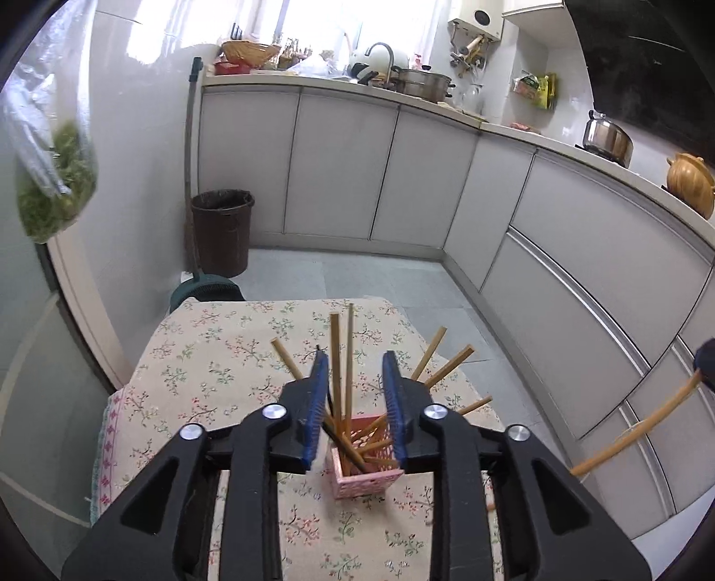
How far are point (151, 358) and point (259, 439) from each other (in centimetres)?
45.0

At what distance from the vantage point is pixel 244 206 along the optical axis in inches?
34.28

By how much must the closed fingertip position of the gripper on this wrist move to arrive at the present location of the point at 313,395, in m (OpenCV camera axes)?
(-0.016, 0.002, -0.037)

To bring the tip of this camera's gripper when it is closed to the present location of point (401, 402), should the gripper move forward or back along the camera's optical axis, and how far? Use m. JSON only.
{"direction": "back", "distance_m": 0.040}

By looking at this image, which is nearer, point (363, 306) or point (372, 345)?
point (372, 345)

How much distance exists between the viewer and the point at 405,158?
1082mm

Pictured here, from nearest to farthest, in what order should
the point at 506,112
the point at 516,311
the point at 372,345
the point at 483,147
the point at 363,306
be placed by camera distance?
1. the point at 372,345
2. the point at 363,306
3. the point at 516,311
4. the point at 483,147
5. the point at 506,112

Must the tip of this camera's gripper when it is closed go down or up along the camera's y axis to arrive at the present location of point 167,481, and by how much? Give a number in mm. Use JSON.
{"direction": "down", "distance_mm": 18}

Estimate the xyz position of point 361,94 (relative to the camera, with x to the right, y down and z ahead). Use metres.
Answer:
(0.016, -0.781, 0.883)

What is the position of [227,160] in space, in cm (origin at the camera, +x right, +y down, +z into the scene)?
(-53.4, -54.3, 94.5)

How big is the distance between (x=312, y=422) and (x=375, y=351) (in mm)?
412

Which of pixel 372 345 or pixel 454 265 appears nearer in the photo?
pixel 372 345

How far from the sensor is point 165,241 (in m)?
0.747

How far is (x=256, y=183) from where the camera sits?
103.6 cm

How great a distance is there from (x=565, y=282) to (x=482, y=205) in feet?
1.773

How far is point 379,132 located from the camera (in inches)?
39.12

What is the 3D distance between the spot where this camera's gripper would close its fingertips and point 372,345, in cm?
37.2

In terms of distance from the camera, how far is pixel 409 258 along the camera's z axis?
141.9 centimetres

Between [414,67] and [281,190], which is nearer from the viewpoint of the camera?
[281,190]

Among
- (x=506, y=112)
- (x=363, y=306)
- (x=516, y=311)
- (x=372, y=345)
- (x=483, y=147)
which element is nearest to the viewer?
(x=372, y=345)

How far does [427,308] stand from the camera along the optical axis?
3.630ft

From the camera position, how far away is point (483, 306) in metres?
1.109

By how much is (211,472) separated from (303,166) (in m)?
1.141

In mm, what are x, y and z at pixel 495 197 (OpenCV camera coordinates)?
(565, -389, 983)

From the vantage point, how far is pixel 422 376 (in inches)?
17.69

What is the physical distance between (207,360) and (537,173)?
3.548 feet

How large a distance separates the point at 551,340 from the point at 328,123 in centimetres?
112.2
